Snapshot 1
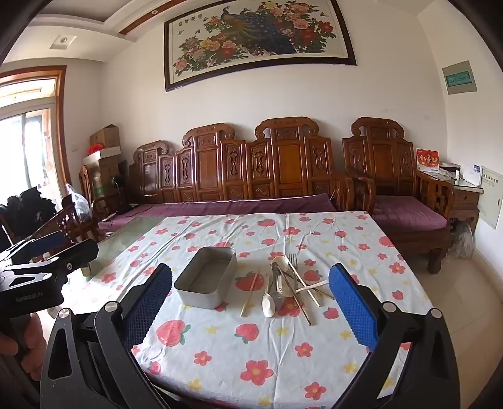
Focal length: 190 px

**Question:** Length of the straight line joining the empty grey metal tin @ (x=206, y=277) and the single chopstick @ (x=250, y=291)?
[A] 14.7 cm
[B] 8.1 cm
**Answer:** A

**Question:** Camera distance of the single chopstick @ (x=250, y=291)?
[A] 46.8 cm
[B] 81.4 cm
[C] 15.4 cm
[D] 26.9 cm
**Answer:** A

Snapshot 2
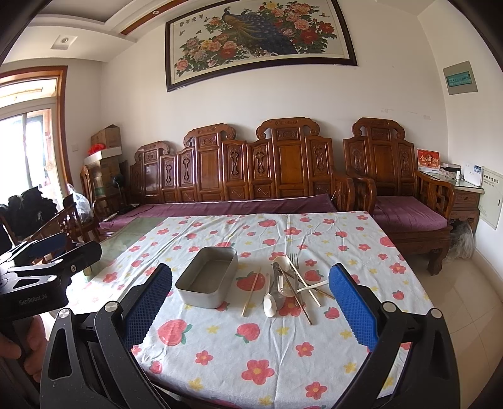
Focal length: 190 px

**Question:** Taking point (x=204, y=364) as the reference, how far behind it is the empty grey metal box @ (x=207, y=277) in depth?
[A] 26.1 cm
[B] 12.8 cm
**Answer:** A

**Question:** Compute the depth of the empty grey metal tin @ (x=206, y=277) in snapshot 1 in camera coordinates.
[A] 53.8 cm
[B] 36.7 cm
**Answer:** A

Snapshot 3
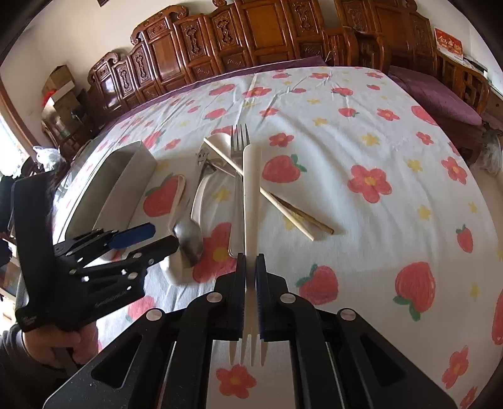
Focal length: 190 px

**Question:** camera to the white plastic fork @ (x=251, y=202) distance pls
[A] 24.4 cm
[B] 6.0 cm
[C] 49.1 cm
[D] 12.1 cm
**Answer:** D

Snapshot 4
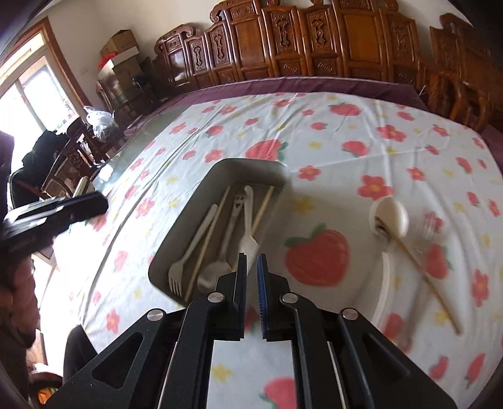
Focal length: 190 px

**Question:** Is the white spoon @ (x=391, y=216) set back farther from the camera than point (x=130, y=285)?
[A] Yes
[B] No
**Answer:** B

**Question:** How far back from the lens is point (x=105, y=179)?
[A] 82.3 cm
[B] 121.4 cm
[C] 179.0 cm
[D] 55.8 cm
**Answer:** D

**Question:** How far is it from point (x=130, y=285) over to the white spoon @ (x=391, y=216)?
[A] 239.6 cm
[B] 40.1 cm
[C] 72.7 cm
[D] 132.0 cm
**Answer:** B

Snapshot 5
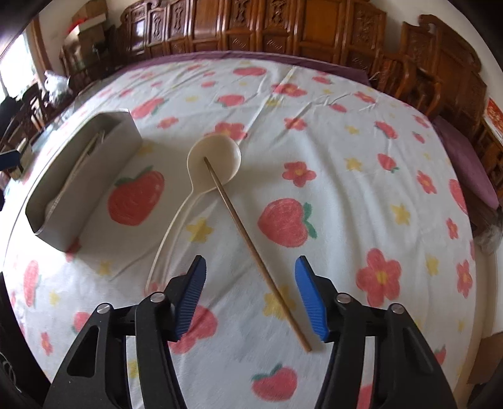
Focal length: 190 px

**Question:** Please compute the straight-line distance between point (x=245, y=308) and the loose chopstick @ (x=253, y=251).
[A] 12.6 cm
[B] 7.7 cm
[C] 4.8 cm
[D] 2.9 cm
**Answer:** C

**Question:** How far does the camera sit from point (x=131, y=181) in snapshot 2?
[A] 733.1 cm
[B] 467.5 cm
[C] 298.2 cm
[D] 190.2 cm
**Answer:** D

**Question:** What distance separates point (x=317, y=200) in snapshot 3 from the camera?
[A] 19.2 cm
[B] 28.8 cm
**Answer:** A

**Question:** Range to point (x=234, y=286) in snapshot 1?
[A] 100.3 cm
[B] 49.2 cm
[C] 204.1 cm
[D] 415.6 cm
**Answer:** B

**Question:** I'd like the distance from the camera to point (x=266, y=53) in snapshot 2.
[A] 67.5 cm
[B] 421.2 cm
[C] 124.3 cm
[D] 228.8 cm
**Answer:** C

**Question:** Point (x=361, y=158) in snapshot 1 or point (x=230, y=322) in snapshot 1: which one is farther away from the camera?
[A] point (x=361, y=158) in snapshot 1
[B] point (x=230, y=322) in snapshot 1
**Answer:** A

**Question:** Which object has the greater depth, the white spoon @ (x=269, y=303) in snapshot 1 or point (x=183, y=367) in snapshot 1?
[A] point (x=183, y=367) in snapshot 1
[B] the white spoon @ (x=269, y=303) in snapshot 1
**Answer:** B

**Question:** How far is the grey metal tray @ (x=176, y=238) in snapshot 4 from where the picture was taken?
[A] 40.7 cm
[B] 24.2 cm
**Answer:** B

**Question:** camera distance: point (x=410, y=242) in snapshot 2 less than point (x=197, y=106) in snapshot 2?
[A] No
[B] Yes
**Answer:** B

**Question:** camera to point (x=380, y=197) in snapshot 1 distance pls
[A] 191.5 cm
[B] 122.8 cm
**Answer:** B

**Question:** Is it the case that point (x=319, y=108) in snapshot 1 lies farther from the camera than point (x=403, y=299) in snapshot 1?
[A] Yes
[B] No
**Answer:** A

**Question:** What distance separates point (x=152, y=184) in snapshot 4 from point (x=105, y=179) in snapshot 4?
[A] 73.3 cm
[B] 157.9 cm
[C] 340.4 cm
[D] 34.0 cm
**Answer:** D

